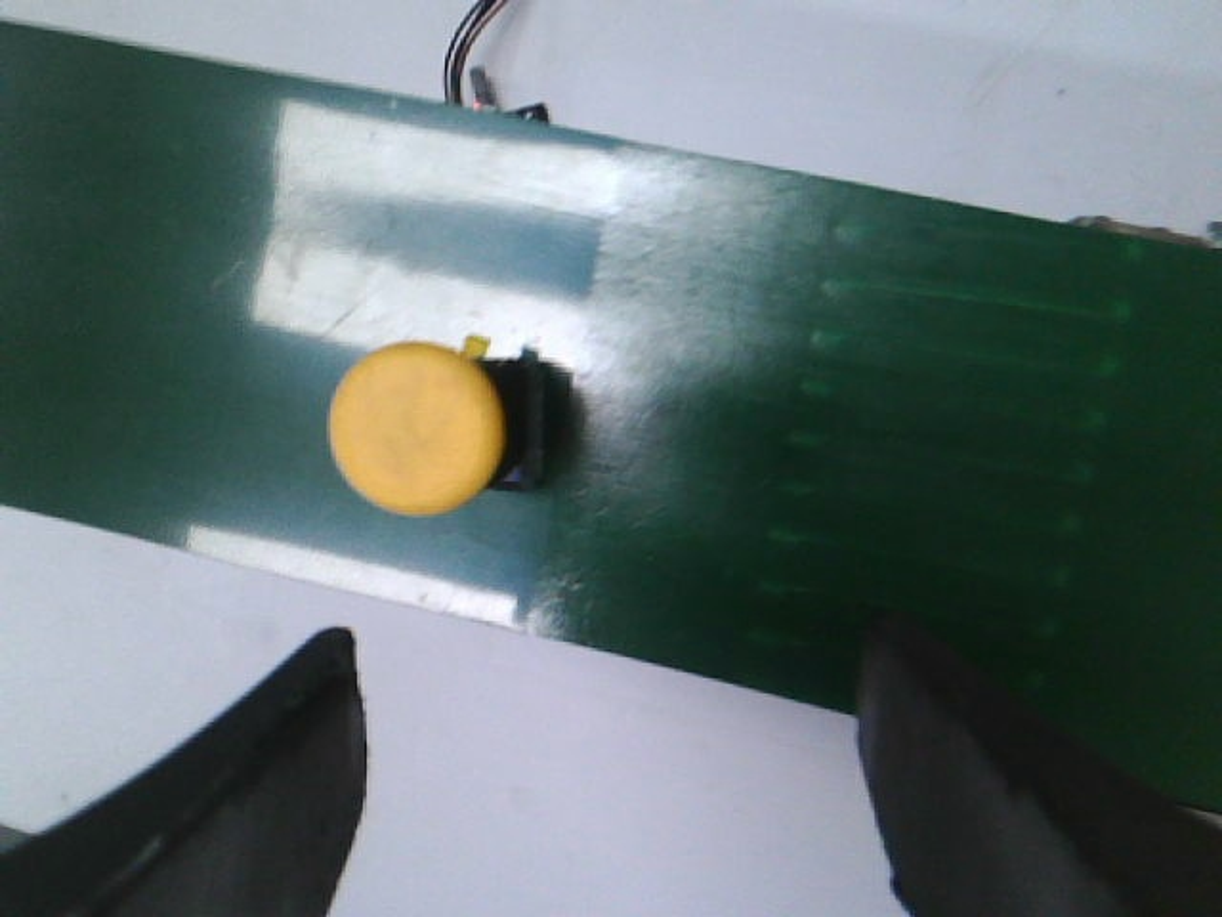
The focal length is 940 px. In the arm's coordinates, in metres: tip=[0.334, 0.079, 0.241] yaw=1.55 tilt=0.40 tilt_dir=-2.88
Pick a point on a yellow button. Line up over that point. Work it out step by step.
Yellow button: pixel (417, 415)
Spot straight below the gripper: (688, 560)
Offset right in the image ≈ -0.037 m
Offset up in the image ≈ 0.036 m
Image right, in the arm's axes = (cos(yaw), sin(yaw)) = (cos(1.55), sin(1.55)) = (0.021, 1.000)
Image up, in the arm's axes = (-sin(yaw), cos(yaw)) = (-1.000, 0.021)
Move = offset right × image right + offset up × image up = -0.037 × (0.021, 1.000) + 0.036 × (-1.000, 0.021) = (-0.037, -0.036) m
Target = tip + move = (0.334, 0.079) + (-0.037, -0.036) = (0.297, 0.043) m
Length of the move = √((-0.037)² + (-0.036)²) = 0.052 m
Lined up before the move (within 0.02 m)? 0.052 ≥ 0.02, so no
